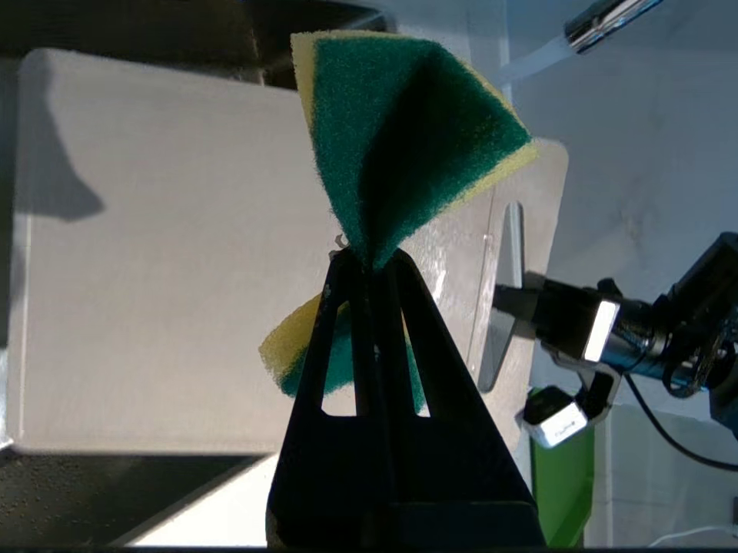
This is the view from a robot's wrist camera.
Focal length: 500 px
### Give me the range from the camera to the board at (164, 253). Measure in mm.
314 millimeters.

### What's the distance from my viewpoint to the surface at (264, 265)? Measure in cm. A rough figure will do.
34 centimeters.

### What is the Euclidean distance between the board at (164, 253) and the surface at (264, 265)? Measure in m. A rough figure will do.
0.07 meters.

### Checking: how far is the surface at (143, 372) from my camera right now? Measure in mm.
313 millimeters.

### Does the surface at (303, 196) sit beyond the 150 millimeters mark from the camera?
Yes.

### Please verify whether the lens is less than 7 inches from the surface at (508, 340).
No.

